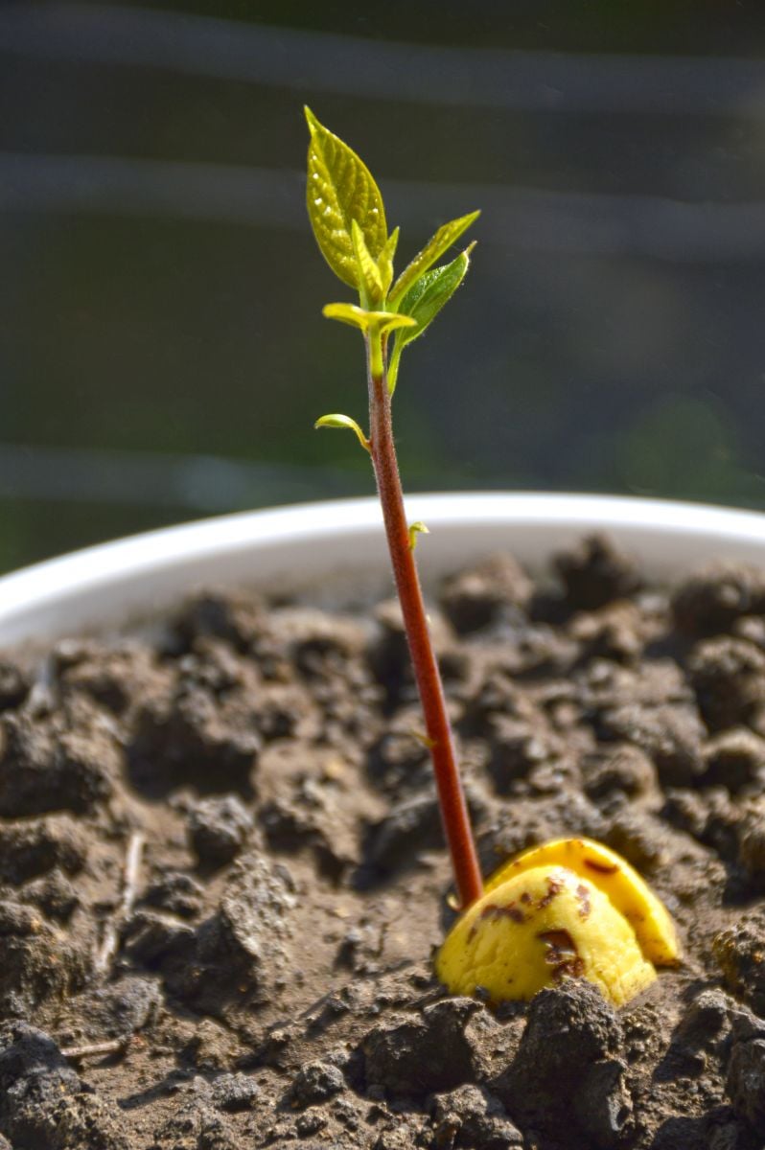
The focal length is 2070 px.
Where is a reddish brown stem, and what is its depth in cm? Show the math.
Pixel: (422, 646)
Edges: (367, 352), (468, 904)
Apparent span = √((468 − 367)² + (904 − 352)²) = 561 px
True span ≈ 9.5 cm
Distance from the camera = focal length × true span ÷ apparent span = 2070 × 9.5 ÷ 561 = 35.1 cm
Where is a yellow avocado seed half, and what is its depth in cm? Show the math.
Pixel: (560, 926)
Edges: (438, 951), (666, 912)
Apparent span = √((666 − 438)² + (951 − 912)²) = 231 px
True span ≈ 3.9 cm
Distance from the camera = focal length × true span ÷ apparent span = 2070 × 3.9 ÷ 231 = 34.9 cm
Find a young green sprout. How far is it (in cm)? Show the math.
Pixel: (562, 874)
Edges: (306, 108), (554, 977)
Apparent span = √((554 − 306)² + (977 − 108)²) = 904 px
True span ≈ 15.1 cm
Distance from the camera = focal length × true span ÷ apparent span = 2070 × 15.1 ÷ 904 = 34.6 cm
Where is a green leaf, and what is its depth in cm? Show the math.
Pixel: (341, 202)
Edges: (310, 108), (358, 286)
Apparent span = √((358 − 310)² + (286 − 108)²) = 184 px
True span ≈ 2.9 cm
Distance from the camera = focal length × true span ÷ apparent span = 2070 × 2.9 ÷ 184 = 32.6 cm
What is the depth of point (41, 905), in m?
0.383
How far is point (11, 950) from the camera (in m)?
0.364
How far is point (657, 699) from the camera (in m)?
0.443
